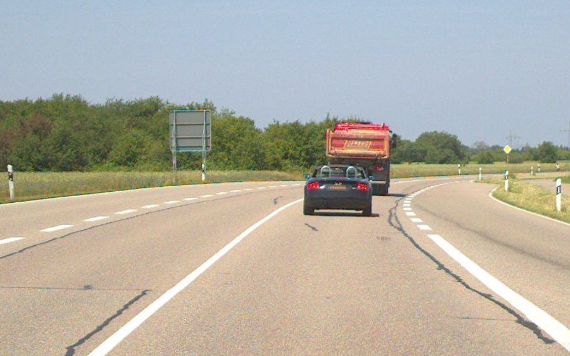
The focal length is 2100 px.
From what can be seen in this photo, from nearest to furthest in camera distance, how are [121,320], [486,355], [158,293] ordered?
1. [486,355]
2. [121,320]
3. [158,293]

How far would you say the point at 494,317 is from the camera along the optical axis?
64.2ft

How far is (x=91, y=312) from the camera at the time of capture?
19211mm

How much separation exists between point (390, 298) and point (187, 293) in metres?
2.18

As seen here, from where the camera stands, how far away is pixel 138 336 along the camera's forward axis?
17.0 meters

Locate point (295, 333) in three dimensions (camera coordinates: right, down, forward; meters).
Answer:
(0.09, 1.28, 17.42)

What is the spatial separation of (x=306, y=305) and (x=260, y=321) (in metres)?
2.03

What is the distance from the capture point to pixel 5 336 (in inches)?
664

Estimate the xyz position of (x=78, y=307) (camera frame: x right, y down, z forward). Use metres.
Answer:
(-1.96, 1.22, 19.97)

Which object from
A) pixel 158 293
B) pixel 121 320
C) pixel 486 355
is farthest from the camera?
pixel 158 293

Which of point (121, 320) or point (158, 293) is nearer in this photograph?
point (121, 320)

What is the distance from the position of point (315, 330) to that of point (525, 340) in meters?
1.85

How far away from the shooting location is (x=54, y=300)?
20.8 meters

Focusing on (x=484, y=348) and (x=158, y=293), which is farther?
(x=158, y=293)

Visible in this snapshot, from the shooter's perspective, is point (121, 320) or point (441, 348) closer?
point (441, 348)

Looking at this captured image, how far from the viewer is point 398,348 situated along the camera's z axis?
16.3 meters

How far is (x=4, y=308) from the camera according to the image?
19.7m

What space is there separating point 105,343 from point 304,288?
7579 mm

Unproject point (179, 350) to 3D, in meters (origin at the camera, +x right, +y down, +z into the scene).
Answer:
(-0.80, 1.30, 15.99)

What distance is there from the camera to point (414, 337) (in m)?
17.2

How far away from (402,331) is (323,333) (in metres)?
0.79

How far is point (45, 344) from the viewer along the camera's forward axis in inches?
642

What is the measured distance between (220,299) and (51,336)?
4.70 m
